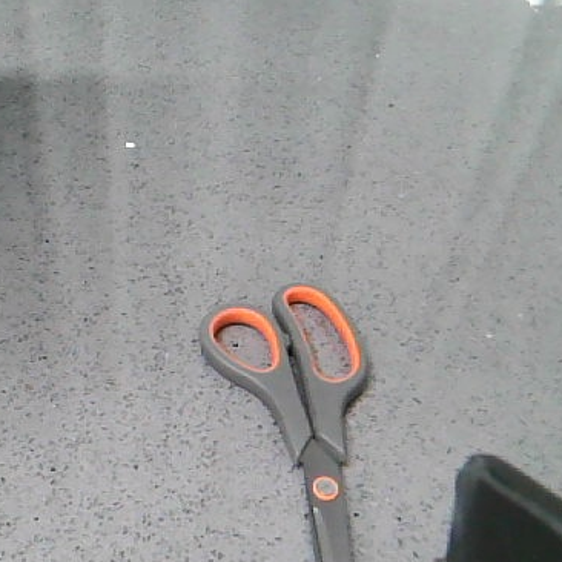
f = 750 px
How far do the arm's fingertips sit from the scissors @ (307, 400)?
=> 9.1 inches
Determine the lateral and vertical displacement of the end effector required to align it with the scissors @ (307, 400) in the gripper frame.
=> 2.3 inches right, 3.6 inches down
